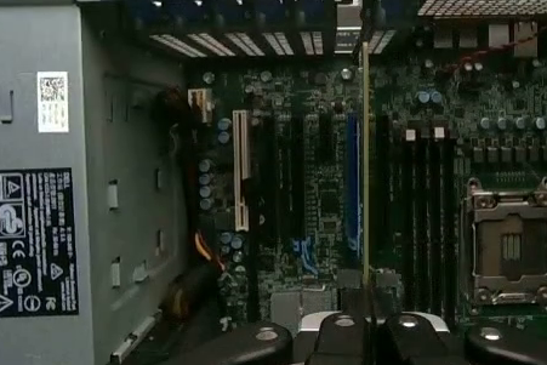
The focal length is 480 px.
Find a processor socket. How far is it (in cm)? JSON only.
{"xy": [508, 237], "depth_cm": 35.5}
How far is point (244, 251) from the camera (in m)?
0.353
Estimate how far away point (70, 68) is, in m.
0.204
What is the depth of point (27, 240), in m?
0.205
